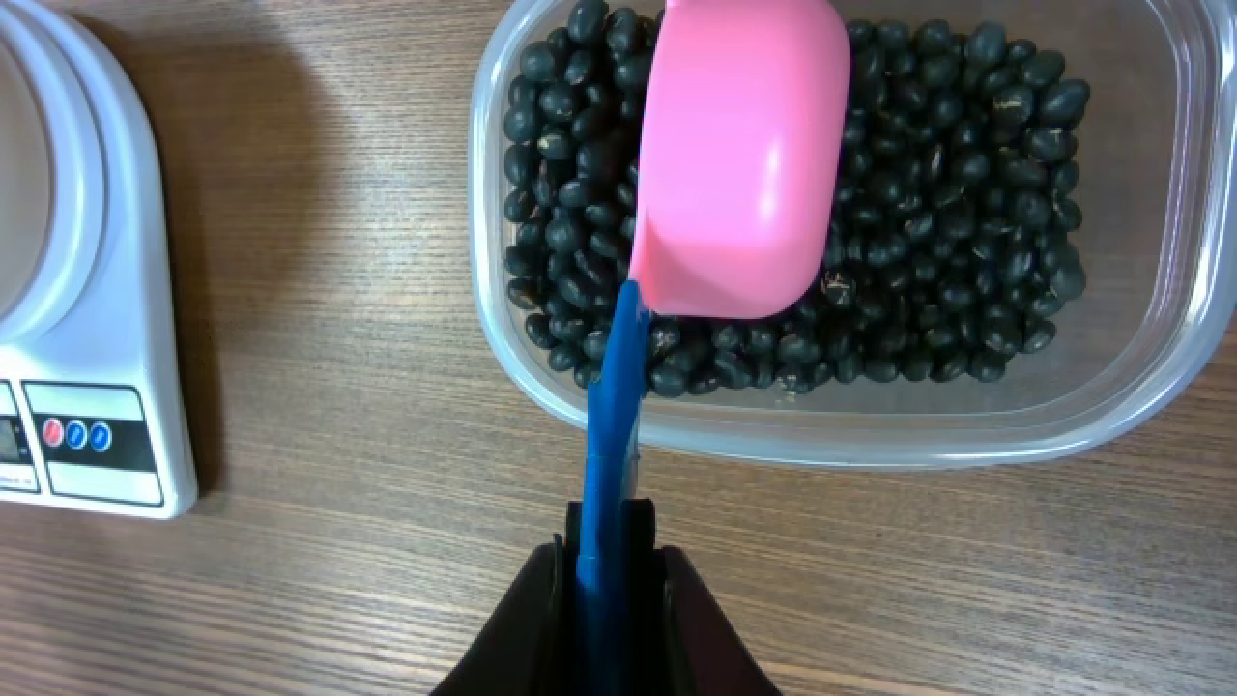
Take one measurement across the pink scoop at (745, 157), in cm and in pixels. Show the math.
Actual span: about 3.9 cm
Edge pixels: (642, 146), (836, 167)
Span in the image = sqrt((836 - 642)^2 + (167 - 146)^2) = 195 px
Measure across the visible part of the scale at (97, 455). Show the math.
Actual span: about 19.9 cm
Edge pixels: (98, 43), (98, 511)
Span in the image = 511 - 43 = 468 px
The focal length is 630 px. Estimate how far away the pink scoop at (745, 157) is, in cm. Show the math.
Depth = focal length * actual span / span in the image = 630 * 3.9 / 195 = 12.6 cm
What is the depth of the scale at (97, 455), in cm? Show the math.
Depth = focal length * actual span / span in the image = 630 * 19.9 / 468 = 26.8 cm
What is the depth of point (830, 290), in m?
0.17
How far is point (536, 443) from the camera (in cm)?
23.9
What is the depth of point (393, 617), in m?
0.27
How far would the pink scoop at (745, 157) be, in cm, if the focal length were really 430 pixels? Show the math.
Depth = focal length * actual span / span in the image = 430 * 3.9 / 195 = 8.6 cm
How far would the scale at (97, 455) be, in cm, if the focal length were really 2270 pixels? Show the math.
Depth = focal length * actual span / span in the image = 2270 * 19.9 / 468 = 96.5 cm
